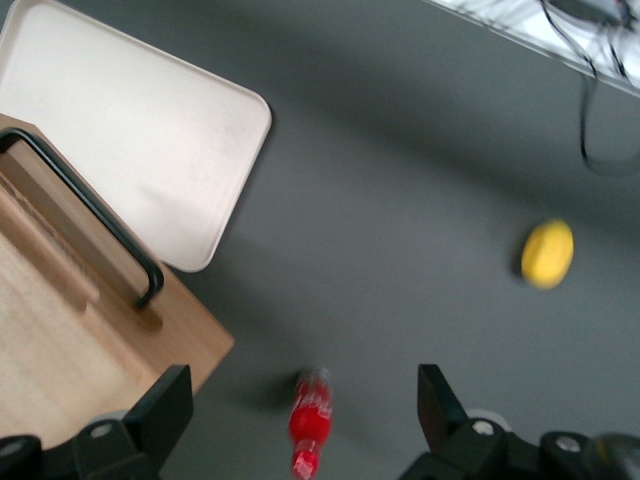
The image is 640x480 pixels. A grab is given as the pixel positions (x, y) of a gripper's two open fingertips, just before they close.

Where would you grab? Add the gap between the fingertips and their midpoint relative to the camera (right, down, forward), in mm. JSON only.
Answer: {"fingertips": [[514, 244], [572, 262]], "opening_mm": 88, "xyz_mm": [311, 18, 542]}

